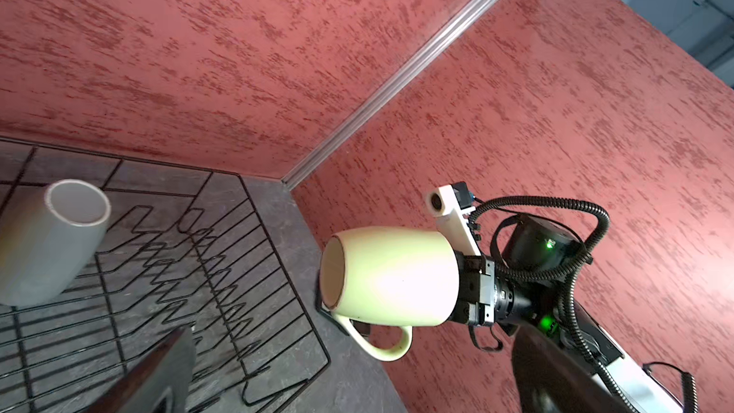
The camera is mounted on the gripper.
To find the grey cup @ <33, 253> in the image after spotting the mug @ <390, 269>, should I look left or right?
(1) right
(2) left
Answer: 2
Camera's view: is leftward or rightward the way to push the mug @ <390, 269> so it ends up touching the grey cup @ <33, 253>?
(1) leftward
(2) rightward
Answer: 1
